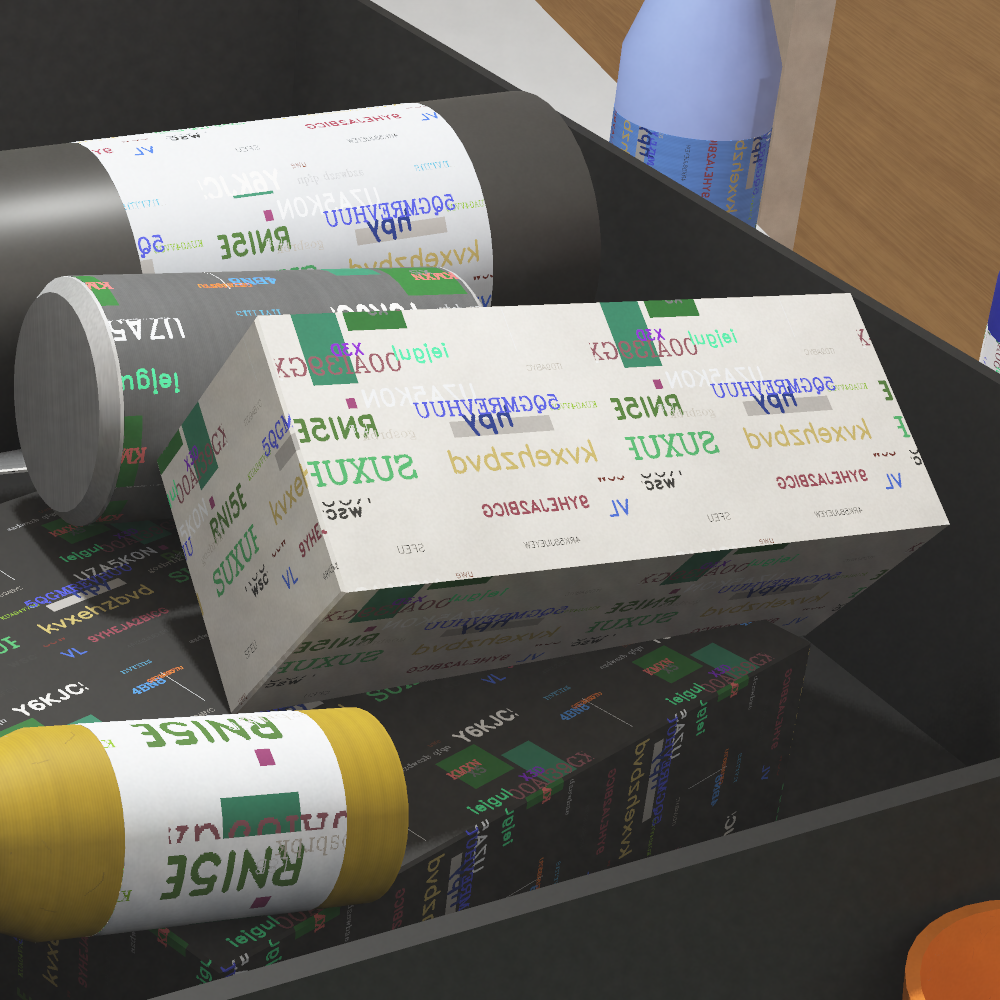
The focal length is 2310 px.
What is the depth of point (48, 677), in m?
0.57
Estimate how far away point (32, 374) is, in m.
0.62
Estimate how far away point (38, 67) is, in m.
0.94
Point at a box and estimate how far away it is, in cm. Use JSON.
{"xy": [534, 485], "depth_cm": 55.0}
